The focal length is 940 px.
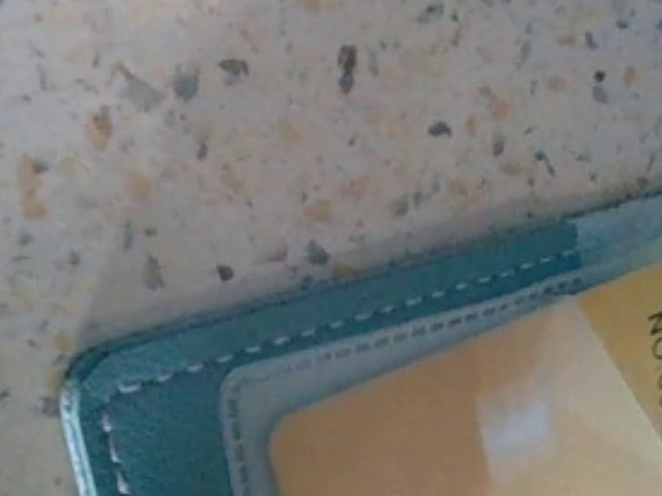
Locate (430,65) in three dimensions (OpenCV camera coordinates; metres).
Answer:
(0.010, -0.018, 0.098)

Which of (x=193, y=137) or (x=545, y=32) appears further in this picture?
(x=545, y=32)

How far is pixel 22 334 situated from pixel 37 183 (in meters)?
0.012

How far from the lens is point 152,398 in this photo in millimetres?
80

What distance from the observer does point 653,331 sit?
0.108m

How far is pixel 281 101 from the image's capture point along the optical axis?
0.088 metres

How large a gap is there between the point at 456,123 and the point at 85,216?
0.135 feet

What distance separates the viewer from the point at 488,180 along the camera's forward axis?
103mm

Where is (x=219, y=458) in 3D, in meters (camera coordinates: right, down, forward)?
(-0.010, 0.019, 0.083)

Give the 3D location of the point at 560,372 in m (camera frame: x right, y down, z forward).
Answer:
(0.025, 0.014, 0.101)

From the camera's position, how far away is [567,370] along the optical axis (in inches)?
4.00

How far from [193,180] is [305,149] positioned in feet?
0.040

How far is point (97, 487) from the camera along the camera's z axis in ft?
0.254

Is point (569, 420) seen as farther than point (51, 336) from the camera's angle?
Yes

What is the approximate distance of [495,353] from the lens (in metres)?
0.097

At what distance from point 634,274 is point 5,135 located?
2.71 inches

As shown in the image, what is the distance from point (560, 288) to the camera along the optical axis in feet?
0.338

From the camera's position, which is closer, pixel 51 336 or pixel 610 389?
pixel 51 336

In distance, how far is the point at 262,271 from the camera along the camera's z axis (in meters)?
0.088

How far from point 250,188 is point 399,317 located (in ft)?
0.064

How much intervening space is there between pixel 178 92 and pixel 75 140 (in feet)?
0.034
